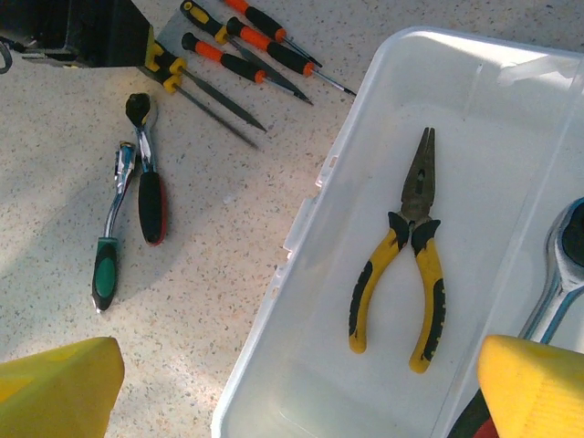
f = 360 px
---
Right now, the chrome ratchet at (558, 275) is 12.1 cm from the gripper tips.
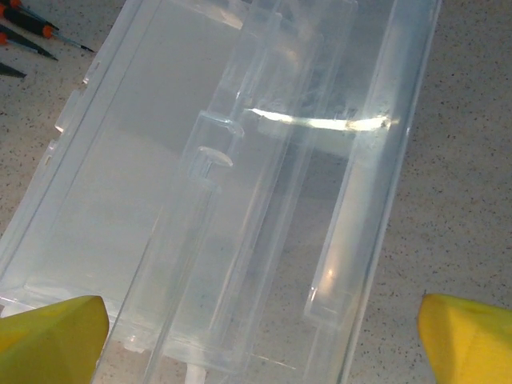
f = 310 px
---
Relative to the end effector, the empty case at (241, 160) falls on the left.
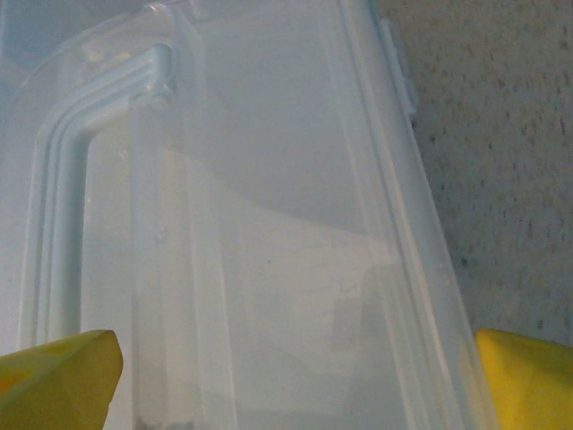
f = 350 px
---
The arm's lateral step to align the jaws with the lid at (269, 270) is 1.2 cm left.
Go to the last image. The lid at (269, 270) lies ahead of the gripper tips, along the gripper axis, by 10.5 cm.
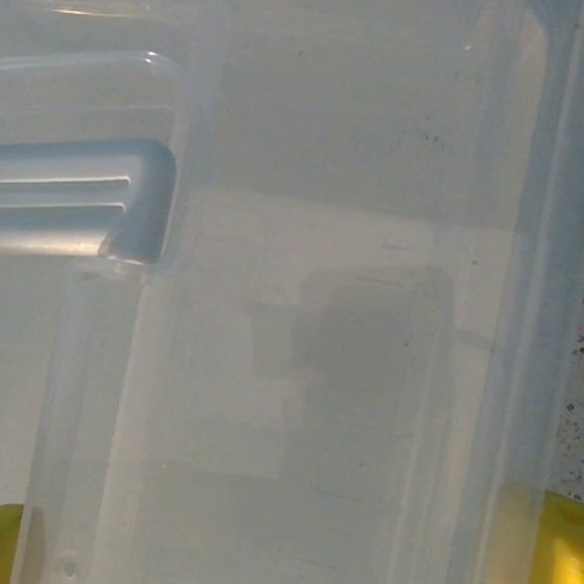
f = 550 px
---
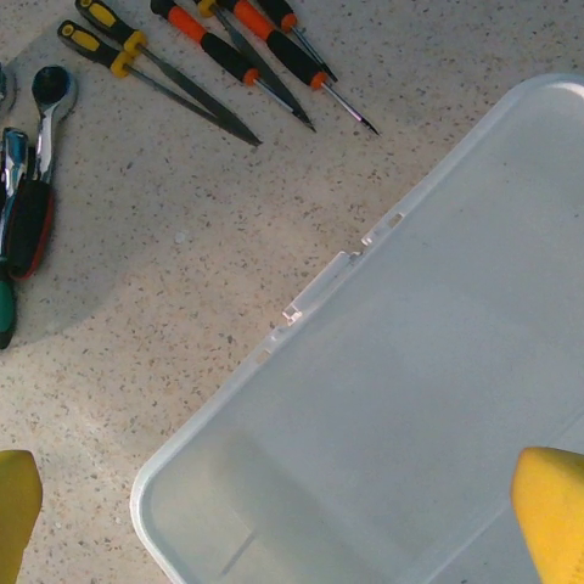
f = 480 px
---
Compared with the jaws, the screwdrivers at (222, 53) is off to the left.
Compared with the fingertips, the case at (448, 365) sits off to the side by 9.3 cm right.
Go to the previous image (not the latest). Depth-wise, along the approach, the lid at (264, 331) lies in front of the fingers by 11.4 cm.
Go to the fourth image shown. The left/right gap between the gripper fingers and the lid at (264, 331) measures 0.3 cm right.
